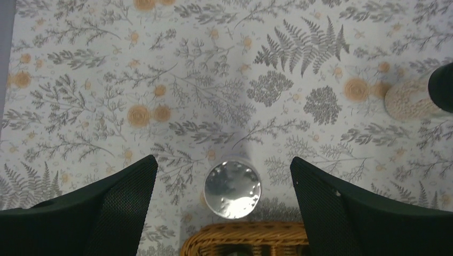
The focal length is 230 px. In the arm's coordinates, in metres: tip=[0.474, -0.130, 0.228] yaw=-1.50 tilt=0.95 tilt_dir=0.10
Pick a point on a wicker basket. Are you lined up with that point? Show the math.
Wicker basket: at (279, 237)
Going straight down, the gripper lands at: (231, 152)
Gap right in the picture ≈ 0.063 m
Gap up in the picture ≈ -0.109 m
Picture right, in the arm's axes = (cos(yaw), sin(yaw)) = (cos(-1.50), sin(-1.50)) = (0.071, -0.997)
Picture up, in the arm's axes = (-sin(yaw), cos(yaw)) = (0.997, 0.071)
Move = gap right * picture right + gap up * picture up = 0.063 * (0.071, -0.997) + (-0.109) * (0.997, 0.071) = (-0.104, -0.071) m
Goal = tip + move = (0.474, -0.130) + (-0.104, -0.071) = (0.370, -0.201) m
Length of the move = sqrt((-0.104)^2 + (-0.071)^2) = 0.126 m
Lined up (within 0.02 m)? 0.126 >= 0.02, so no
